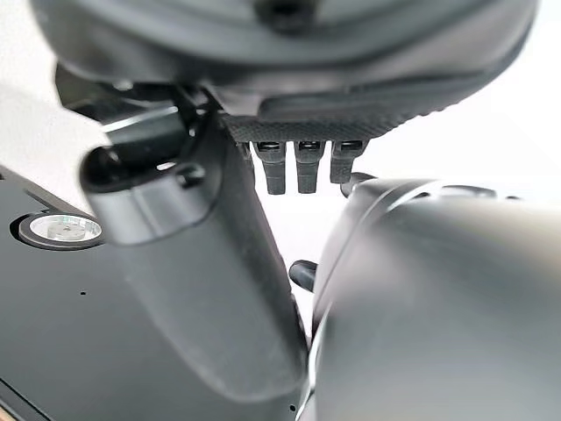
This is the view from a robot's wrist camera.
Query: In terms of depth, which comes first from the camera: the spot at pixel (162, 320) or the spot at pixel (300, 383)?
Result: the spot at pixel (162, 320)
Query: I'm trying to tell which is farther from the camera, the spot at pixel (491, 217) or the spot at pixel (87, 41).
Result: the spot at pixel (491, 217)
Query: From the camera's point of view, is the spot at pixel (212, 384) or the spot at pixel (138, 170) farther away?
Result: the spot at pixel (212, 384)
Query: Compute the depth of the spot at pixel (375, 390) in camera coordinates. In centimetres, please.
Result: about 6.7 cm
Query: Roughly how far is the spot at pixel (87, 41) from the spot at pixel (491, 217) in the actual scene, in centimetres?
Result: about 10.4 cm
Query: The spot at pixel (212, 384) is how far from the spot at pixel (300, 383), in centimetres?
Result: about 3.2 cm
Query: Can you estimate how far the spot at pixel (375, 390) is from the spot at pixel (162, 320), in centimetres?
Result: about 5.8 cm
